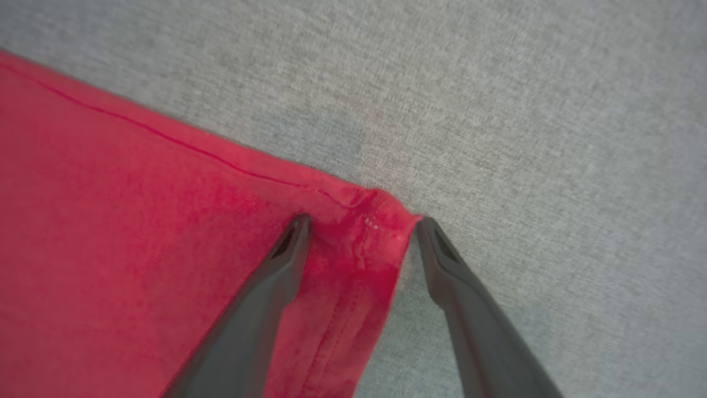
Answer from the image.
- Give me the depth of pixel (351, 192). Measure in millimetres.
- ~92 mm.
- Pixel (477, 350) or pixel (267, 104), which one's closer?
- Pixel (477, 350).
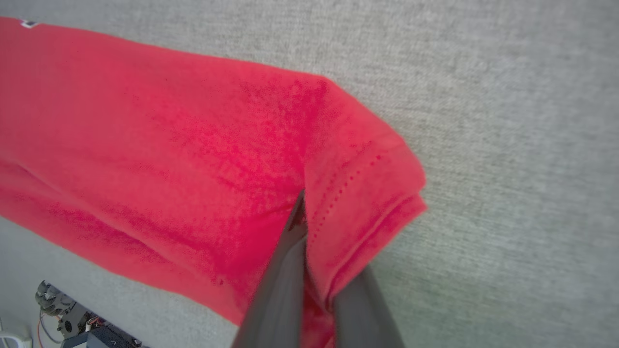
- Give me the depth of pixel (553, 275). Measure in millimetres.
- ~81 mm.
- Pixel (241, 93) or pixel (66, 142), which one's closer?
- Pixel (241, 93).
